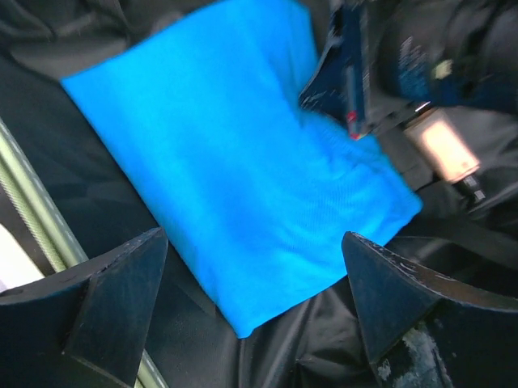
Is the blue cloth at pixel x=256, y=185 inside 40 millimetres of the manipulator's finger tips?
no
